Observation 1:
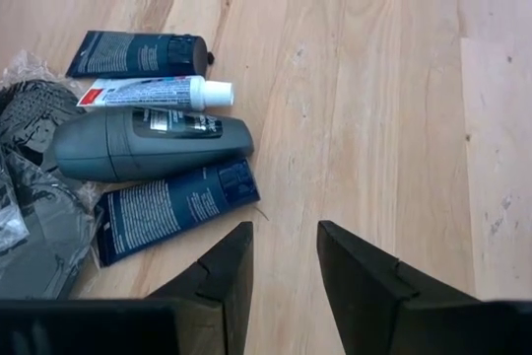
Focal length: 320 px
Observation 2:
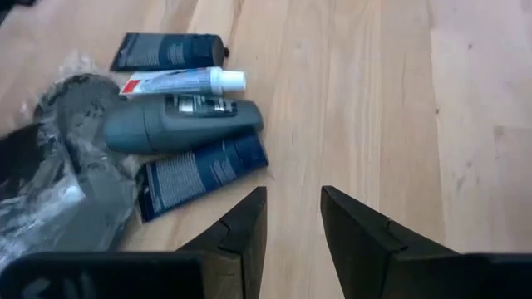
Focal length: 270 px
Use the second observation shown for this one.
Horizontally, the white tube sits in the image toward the left.
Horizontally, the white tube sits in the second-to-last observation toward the left.
